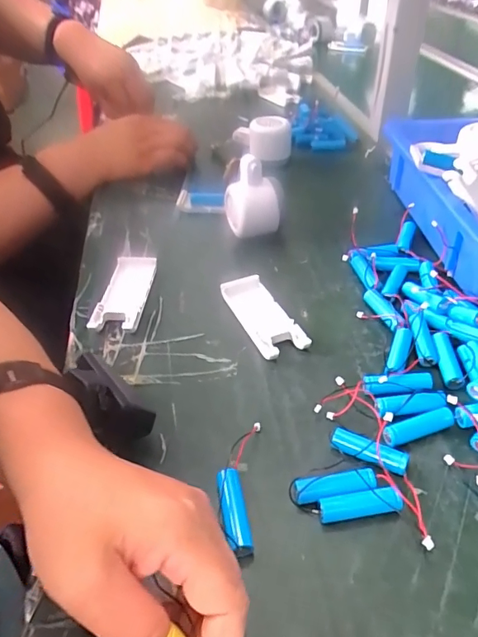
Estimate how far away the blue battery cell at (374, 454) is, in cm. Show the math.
Edge pixels: (331, 436), (407, 466)
Physical size ~ 5.5 cm
Size in the image = sqrt((407 - 331)**2 + (466 - 436)**2) = 82 px
Focal length ~ 480 px
Distance from the camera = focal length * physical size / size in the image = 480 * 5.5 / 82 = 32.2 cm
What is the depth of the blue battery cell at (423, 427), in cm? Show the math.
Edge pixels: (383, 439), (453, 415)
Physical size ~ 5.2 cm
Size in the image = sqrt((453 - 383)**2 + (439 - 415)**2) = 74 px
Distance from the camera = focal length * physical size / size in the image = 480 * 5.2 / 74 = 33.7 cm
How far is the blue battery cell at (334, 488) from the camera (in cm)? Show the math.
Edge pixels: (292, 493), (376, 479)
Physical size ~ 5.4 cm
Size in the image = sqrt((376 - 292)**2 + (493 - 479)**2) = 85 px
Distance from the camera = focal length * physical size / size in the image = 480 * 5.4 / 85 = 30.5 cm
